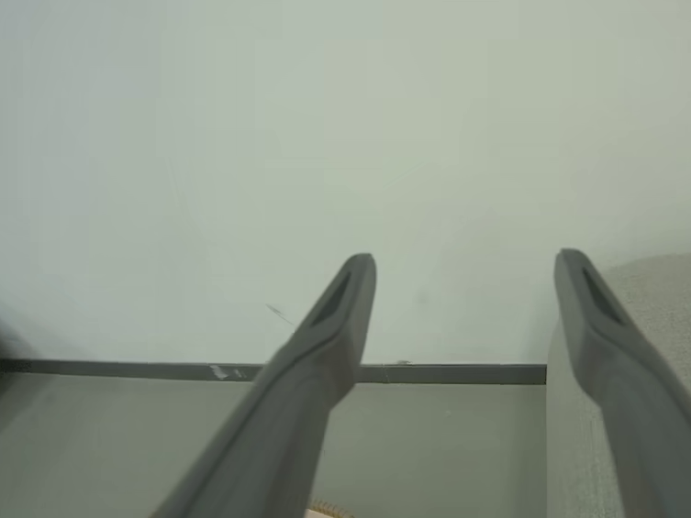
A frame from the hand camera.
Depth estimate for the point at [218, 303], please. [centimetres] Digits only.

84.9

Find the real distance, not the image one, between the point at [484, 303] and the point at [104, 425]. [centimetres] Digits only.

80.2

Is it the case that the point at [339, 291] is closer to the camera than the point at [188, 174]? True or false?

True.

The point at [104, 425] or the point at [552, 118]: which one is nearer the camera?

point at [552, 118]

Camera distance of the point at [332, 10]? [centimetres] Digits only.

47.1

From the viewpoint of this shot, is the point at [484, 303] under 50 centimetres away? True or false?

False.

